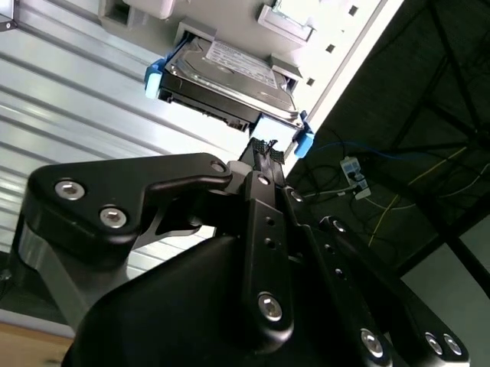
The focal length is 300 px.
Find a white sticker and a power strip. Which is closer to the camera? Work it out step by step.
White sticker: pixel (222, 53), depth ≈ 25.8 cm
Power strip: pixel (349, 164), depth ≈ 132.9 cm
Comparison: 25.8 < 132.9
Answer: white sticker
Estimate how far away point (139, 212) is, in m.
0.077
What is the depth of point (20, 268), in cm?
7.9
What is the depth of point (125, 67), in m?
0.333
